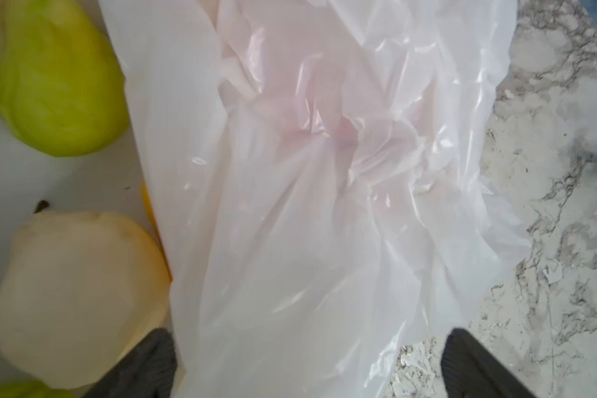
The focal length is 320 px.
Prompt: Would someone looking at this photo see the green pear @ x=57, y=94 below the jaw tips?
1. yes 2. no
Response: 2

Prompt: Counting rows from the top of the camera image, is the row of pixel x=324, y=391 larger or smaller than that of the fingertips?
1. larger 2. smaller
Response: 1

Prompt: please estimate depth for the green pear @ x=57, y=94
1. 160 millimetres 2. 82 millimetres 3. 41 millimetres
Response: 1

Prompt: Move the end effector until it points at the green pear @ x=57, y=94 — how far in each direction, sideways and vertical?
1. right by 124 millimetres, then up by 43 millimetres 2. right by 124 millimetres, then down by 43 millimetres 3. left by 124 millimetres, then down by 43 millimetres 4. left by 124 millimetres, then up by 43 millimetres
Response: 4

